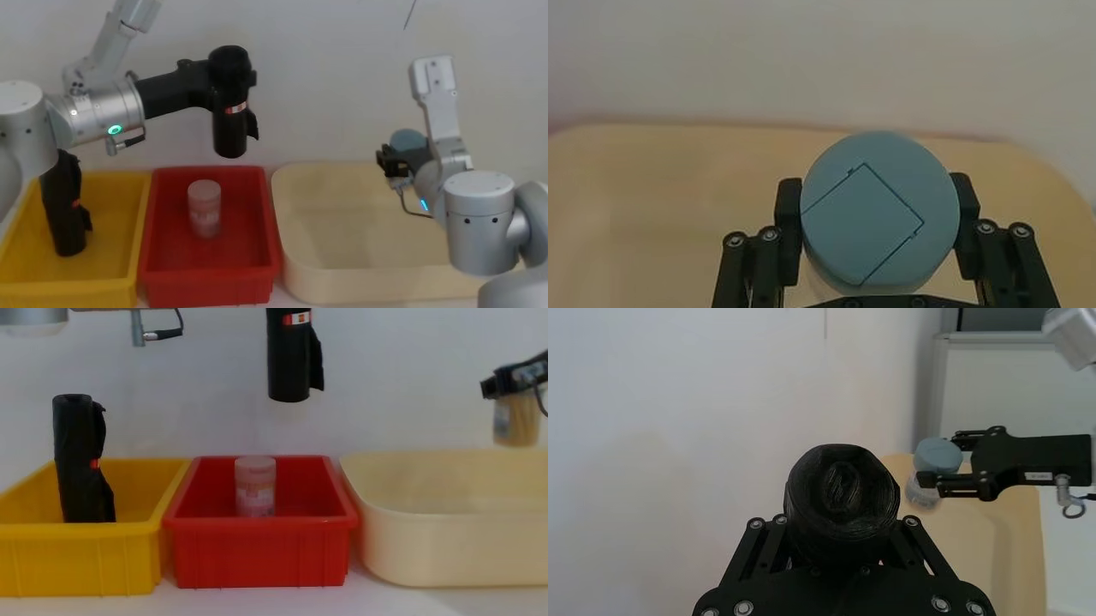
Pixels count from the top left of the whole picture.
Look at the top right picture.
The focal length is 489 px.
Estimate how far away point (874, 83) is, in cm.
30.7
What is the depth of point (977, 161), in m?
0.343
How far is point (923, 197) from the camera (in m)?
0.150
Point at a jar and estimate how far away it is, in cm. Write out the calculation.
Pixel: (878, 205)
Endpoints: (800, 211), (959, 211)
Apparent span = 959 - 800 = 159 px
Actual span ≈ 4.9 cm
Distance from the camera = focal length · actual span / apparent span = 489 · 4.9 / 159 = 15.1 cm
